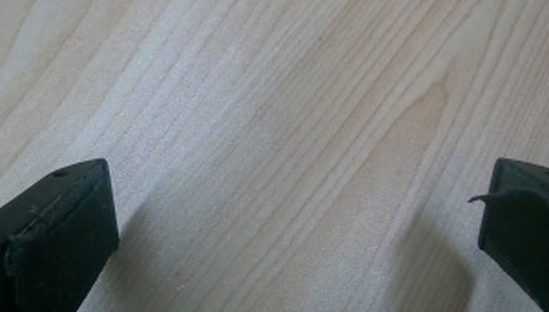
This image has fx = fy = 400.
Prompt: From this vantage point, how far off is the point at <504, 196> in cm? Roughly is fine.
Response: About 8 centimeters.

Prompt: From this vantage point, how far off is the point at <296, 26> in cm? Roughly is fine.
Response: About 13 centimeters.

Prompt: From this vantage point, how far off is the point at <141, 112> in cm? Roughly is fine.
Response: About 11 centimeters.

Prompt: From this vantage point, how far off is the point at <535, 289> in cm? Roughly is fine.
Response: About 8 centimeters.

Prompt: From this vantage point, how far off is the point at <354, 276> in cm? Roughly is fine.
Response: About 10 centimeters.

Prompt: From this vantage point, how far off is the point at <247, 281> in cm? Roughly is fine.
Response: About 10 centimeters.

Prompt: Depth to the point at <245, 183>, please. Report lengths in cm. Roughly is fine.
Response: I'd estimate 11 centimeters.

